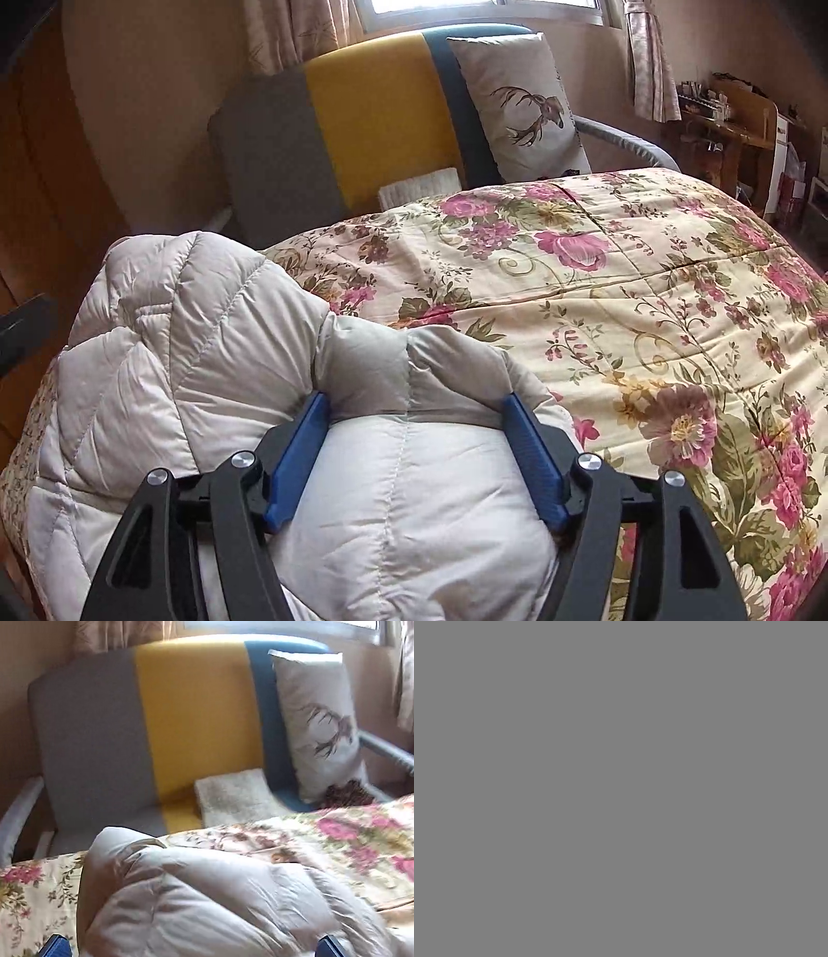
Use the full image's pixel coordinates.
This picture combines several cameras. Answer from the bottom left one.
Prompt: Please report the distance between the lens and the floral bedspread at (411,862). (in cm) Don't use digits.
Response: thirty-six centimetres

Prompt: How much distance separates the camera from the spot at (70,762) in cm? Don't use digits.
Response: ninety-two centimetres

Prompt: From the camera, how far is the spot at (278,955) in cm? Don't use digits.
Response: fourteen centimetres

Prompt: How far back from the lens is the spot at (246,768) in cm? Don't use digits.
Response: one hundred four centimetres

